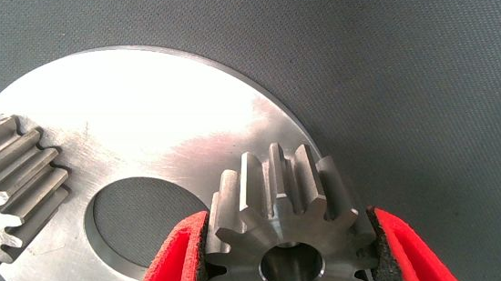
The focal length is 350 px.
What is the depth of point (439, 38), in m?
0.10
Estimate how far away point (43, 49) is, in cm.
10.7
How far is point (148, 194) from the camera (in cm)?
12.8
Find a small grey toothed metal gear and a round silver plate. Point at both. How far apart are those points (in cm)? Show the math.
Small grey toothed metal gear: at (289, 238), depth ≈ 7.8 cm
Round silver plate: at (169, 115), depth ≈ 10.7 cm
Offset in the image plane ≈ 4.5 cm
Depth offset = 10.7 − 7.8 = 2.9 cm
Distance = √(offset in the image plane² + depth offset²) = √(4.5² + 2.9²) = 5.4 cm
